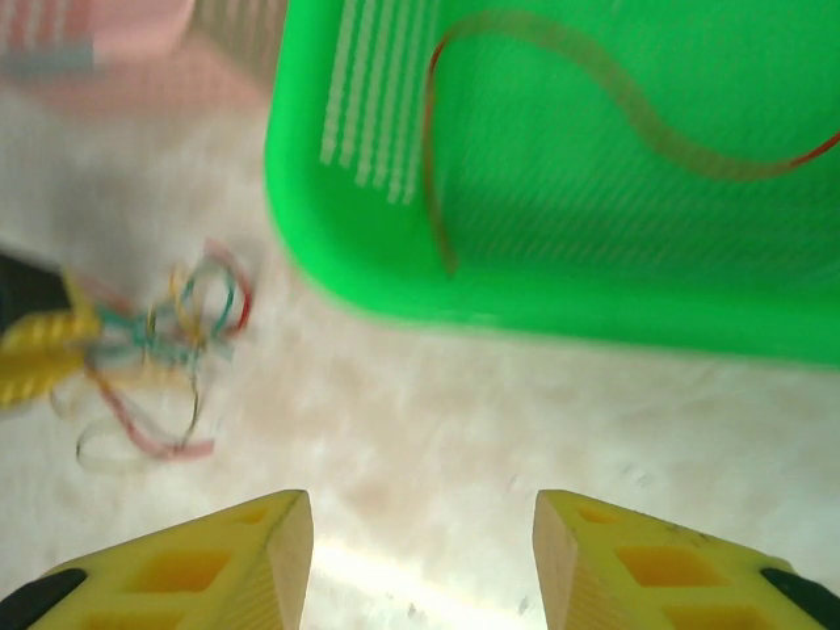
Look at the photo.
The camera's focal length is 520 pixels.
1. Of the two upright gridlines in a rule-of-thirds overlay, which one, right or left, is closer to the green plastic basket at (587, 236)? Format: JSON
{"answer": "right"}
2. With pixel x increasing to the right, is the image centre's x minus the green plastic basket at (587, 236)'s x-coordinate positive or negative? Format: JSON
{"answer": "negative"}
